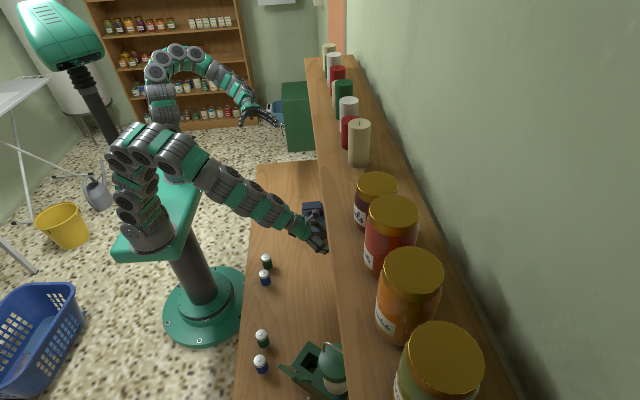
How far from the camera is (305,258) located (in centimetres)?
120.9

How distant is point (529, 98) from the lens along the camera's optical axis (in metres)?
0.35

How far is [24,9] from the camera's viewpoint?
38.32 inches

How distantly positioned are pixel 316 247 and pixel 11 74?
3.54m

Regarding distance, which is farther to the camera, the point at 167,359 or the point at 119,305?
the point at 119,305

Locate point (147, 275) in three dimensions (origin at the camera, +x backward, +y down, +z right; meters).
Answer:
(-2.254, 0.515, -1.176)

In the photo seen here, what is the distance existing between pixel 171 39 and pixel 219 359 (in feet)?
10.24

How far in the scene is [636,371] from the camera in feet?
0.84

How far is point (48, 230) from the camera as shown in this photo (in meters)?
2.29

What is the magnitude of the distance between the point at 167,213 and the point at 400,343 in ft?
3.72

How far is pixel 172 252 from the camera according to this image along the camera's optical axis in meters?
1.29

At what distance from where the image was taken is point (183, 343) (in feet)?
6.02

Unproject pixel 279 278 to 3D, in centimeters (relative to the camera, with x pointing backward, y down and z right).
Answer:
(-114.9, 27.3, -14.1)

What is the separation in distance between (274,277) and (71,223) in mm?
2022

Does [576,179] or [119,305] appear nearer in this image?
[576,179]

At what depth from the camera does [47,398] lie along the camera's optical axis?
66.84 inches

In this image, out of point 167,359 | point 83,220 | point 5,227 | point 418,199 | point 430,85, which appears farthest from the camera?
point 5,227

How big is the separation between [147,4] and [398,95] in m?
3.40

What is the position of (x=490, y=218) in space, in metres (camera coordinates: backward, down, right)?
(-0.448, 0.025, 0.231)

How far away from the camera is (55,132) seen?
337.7 centimetres

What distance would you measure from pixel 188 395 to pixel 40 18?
1.69 metres

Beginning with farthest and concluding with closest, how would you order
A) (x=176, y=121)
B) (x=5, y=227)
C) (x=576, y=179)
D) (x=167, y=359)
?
(x=5, y=227) > (x=167, y=359) > (x=176, y=121) > (x=576, y=179)

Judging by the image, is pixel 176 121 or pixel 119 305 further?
pixel 119 305
